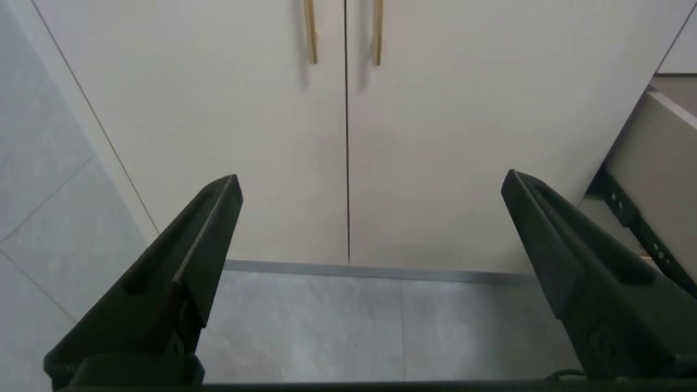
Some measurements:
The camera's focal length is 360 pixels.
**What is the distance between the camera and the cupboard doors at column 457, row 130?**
50.0 centimetres.

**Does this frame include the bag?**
No.

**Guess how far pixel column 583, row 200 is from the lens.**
56.9 centimetres.

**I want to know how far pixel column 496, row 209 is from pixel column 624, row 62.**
26.5 centimetres.

